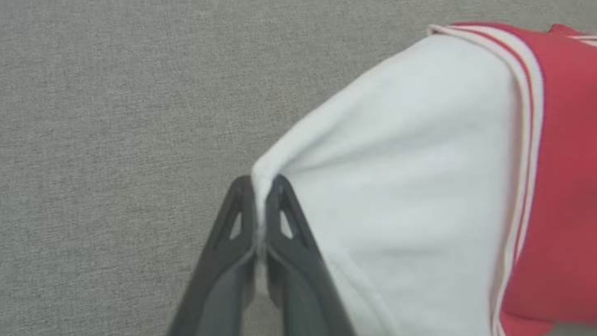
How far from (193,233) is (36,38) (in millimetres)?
182

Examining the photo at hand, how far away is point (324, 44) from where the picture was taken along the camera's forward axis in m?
0.29

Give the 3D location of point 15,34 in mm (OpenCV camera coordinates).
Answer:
(-200, -95, 254)

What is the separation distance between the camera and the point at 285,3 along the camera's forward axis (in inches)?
12.05

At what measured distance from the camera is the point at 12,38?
0.25 meters

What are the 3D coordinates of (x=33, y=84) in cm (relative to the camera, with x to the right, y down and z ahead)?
(-17.3, -5.5, 23.9)

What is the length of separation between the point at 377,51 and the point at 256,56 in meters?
0.09

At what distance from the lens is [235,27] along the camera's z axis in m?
0.29

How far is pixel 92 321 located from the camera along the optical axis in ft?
0.63

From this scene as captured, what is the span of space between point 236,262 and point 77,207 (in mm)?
175

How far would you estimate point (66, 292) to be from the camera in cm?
19.5

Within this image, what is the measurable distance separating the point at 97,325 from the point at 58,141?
0.11m

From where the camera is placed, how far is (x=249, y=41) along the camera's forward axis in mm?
282

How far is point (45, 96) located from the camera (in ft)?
0.78

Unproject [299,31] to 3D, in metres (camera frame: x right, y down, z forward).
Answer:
(0.000, -0.101, 0.295)

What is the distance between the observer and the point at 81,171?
22.0cm

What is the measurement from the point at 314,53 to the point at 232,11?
71 millimetres

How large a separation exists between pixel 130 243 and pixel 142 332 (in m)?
0.05
